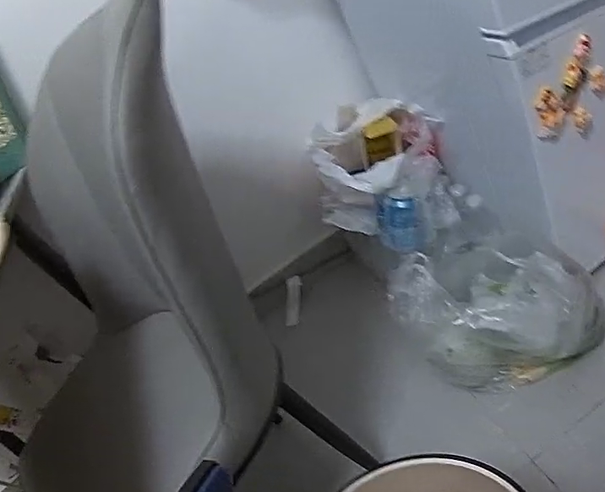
Operator: Distance of the white fridge seen at <555, 18> from the lens?
[A] 34.2 cm
[B] 69.8 cm
[C] 99.8 cm
[D] 48.8 cm
Robot: [B]
Operator: Looking at this photo, what's the depth of the spot at <57, 289>?
[A] 335.8 cm
[B] 203.7 cm
[C] 75.0 cm
[D] 123.6 cm
Robot: [D]
Operator: Camera-to-spot at <324, 147> range?
[A] 115.1 cm
[B] 231.0 cm
Robot: [A]
Operator: What's the z-distance of the spot at <182, 121> from the camera?
[A] 225.4 cm
[B] 440.1 cm
[C] 115.4 cm
Robot: [C]
Operator: How far into the scene is the spot at <252, 138>, counting from the camera?
[A] 122.7 cm
[B] 80.2 cm
Robot: [A]
Operator: What's the depth to the spot at <434, 397>?
[A] 210.4 cm
[B] 454.6 cm
[C] 97.3 cm
Robot: [C]
